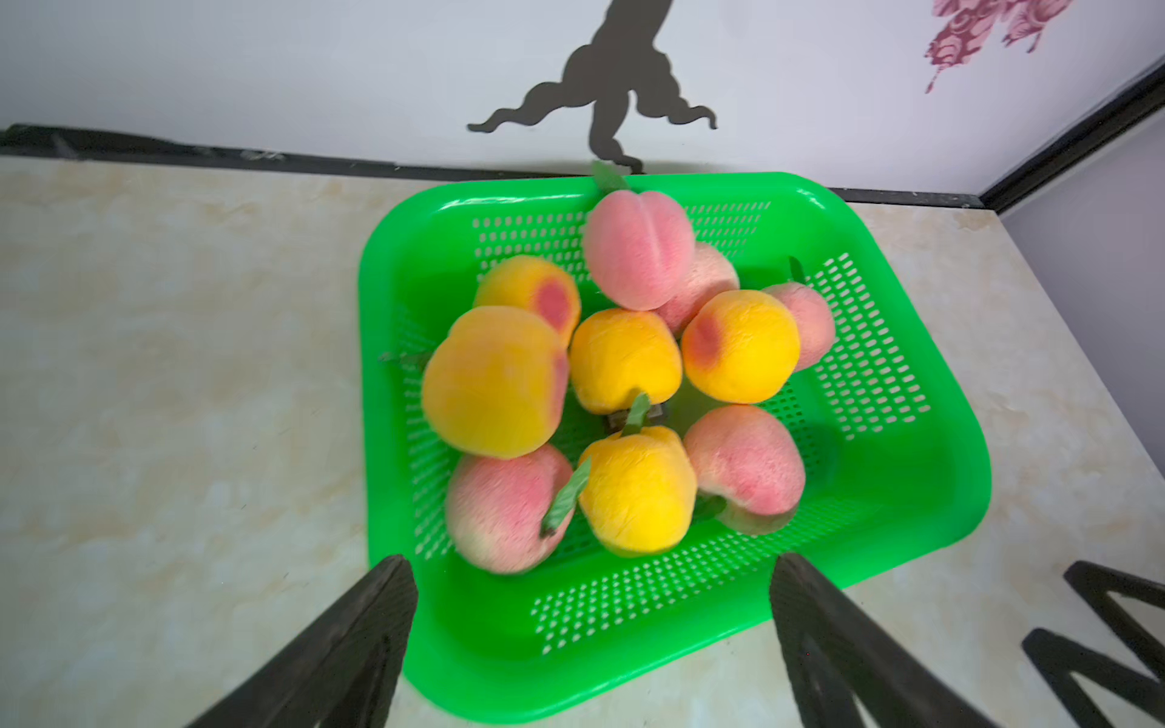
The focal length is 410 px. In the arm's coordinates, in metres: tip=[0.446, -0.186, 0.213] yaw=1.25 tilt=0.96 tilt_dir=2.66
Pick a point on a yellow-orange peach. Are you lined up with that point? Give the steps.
Yellow-orange peach: pixel (495, 380)
Spot straight below the gripper: (523, 577)
Error right in the picture ≈ -0.027 m
Error up in the picture ≈ 0.074 m
Picture right, in the arm's axes = (cos(yaw), sin(yaw)) = (cos(1.25), sin(1.25)) = (0.315, 0.949)
Picture up, in the arm's axes = (-sin(yaw), cos(yaw)) = (-0.949, 0.315)
Move = error right × picture right + error up × picture up = -0.027 × (0.315, 0.949) + 0.074 × (-0.949, 0.315) = (-0.079, -0.002) m
Goal = tip + move = (0.446, -0.186) + (-0.079, -0.002) = (0.367, -0.188) m
Length of the move = √((-0.079)² + (-0.002)²) = 0.079 m
Lined up (within 0.02 m)? 0.079 ≥ 0.02, so no
